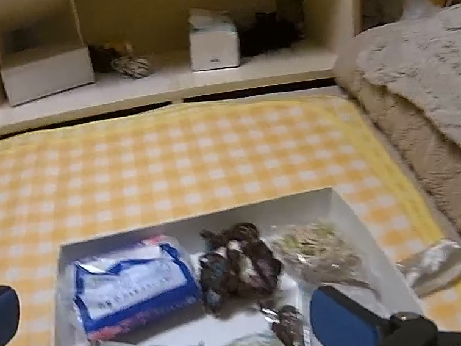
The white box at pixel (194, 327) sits 16.6 inches from the camera.
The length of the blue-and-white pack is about 4.6 inches.
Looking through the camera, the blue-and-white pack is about 16.2 inches away.
